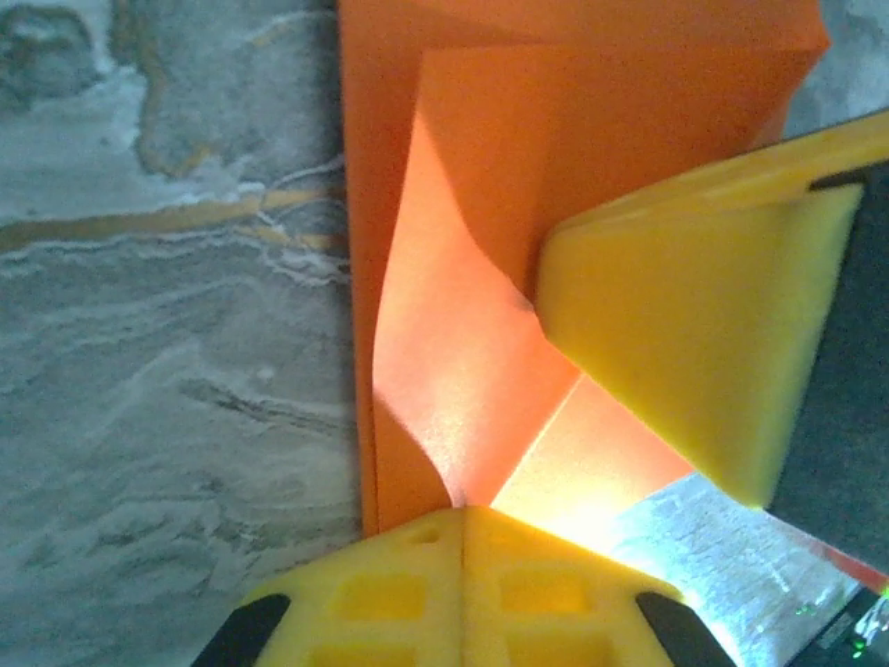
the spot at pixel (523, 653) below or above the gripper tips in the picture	Below.
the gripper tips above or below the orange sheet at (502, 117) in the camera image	Below.
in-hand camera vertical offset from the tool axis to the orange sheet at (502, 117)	6.7 centimetres up.
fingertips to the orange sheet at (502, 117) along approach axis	0.6 centimetres.
